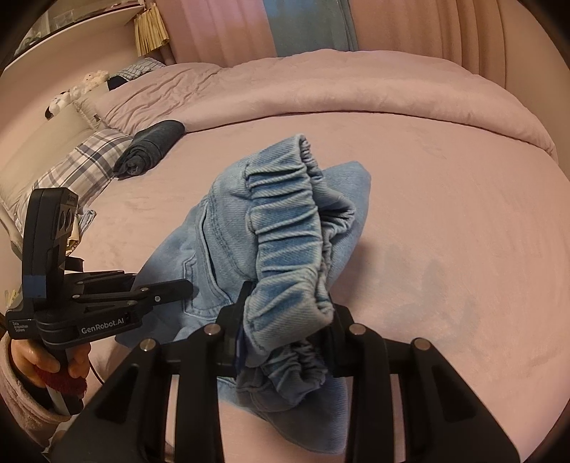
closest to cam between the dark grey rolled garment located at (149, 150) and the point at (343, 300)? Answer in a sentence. Of the dark grey rolled garment located at (149, 150) and the point at (343, 300), the camera is closer to the point at (343, 300).
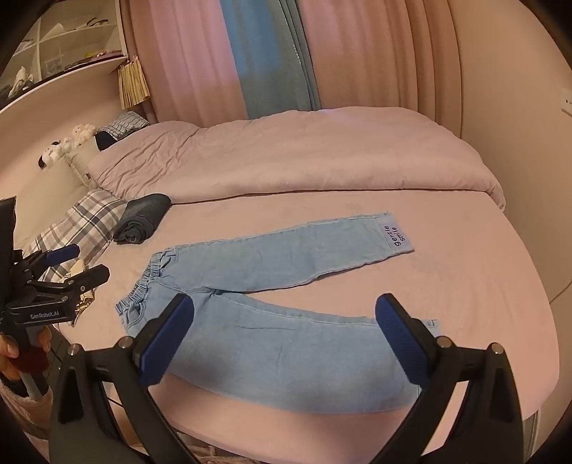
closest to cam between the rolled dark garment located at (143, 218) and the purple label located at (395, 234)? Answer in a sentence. Of the rolled dark garment located at (143, 218) and the purple label located at (395, 234), the camera is closer to the purple label.
